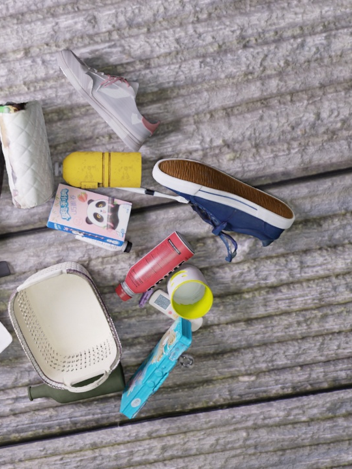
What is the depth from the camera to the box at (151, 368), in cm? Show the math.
Edges: (189, 321), (123, 414)
Physical size across the line of sight ≈ 23.8 cm
Size in the image = √((189 − 123)² + (414 − 321)²) = 114 px
Focal length ≈ 600 px
Depth = focal length × physical size / size in the image = 600 × 23.8 / 114 = 125.3 cm
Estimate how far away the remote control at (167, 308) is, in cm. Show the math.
Edges: (151, 294), (200, 327)
Physical size across the line of sight ≈ 12.4 cm
Size in the image = √((200 − 151)² + (327 − 294)²) = 59 px
Depth = focal length × physical size / size in the image = 600 × 12.4 / 59 = 126.1 cm
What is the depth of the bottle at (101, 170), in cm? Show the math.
Edges: (61, 170), (141, 170)
Physical size across the line of sight ≈ 15.5 cm
Size in the image = 141 − 61 = 80 px
Depth = focal length × physical size / size in the image = 600 × 15.5 / 80 = 116.2 cm
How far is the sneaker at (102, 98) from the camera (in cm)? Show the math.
Edges: (63, 49), (146, 141)
Physical size across the line of sight ≈ 22.8 cm
Size in the image = √((146 − 63)² + (141 − 49)²) = 124 px
Depth = focal length × physical size / size in the image = 600 × 22.8 / 124 = 110.3 cm
